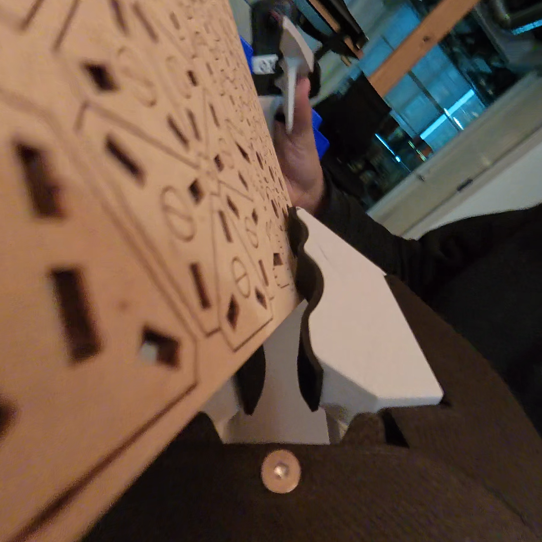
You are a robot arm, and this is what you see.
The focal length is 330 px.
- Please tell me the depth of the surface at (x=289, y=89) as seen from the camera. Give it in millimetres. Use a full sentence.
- Looking through the camera, the surface at (x=289, y=89) is about 222 millimetres away.
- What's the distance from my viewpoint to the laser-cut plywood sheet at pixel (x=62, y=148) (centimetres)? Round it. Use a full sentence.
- Measured from the camera, the laser-cut plywood sheet at pixel (x=62, y=148) is 4 centimetres away.
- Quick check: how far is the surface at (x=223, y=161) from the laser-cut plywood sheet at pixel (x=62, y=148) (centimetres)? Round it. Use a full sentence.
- Between the surface at (x=223, y=161) and the laser-cut plywood sheet at pixel (x=62, y=148), the distance is 5 centimetres.
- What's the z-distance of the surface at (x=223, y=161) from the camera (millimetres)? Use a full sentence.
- The distance from the camera to the surface at (x=223, y=161) is 86 millimetres.
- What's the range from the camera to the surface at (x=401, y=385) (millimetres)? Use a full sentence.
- In this image, the depth of the surface at (x=401, y=385) is roughly 67 millimetres.
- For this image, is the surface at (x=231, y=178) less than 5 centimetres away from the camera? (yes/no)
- no
